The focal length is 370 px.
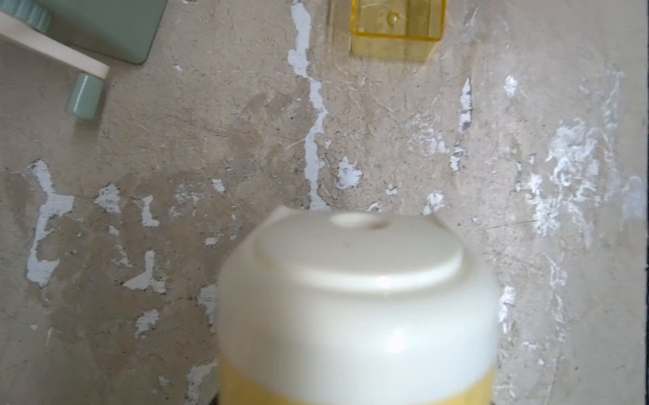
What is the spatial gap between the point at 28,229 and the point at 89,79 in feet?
0.291

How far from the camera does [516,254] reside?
0.187m

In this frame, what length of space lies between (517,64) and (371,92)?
8.0 cm

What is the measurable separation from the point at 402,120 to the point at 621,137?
0.376ft

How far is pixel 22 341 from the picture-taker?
0.213 metres

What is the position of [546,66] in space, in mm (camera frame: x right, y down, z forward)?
(119, -69, 187)

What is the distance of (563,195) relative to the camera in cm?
18.5

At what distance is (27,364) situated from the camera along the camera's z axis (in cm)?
21.3

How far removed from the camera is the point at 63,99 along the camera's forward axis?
0.705 ft

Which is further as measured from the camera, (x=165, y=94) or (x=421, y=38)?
(x=165, y=94)

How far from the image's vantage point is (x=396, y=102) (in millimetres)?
195

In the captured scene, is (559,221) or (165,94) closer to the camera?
(559,221)

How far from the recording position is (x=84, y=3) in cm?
15.8

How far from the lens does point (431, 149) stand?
19.3 cm

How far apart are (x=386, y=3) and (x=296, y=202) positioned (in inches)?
4.45

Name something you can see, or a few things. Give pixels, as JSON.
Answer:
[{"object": "yellow pencil sharpener", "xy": [354, 319]}]

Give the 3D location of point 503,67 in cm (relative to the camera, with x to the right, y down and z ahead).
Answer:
(9.6, -6.8, 18.9)
